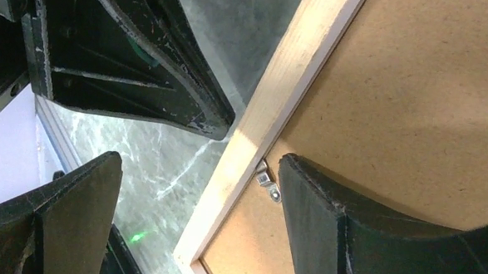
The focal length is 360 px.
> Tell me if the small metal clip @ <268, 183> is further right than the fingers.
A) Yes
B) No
A
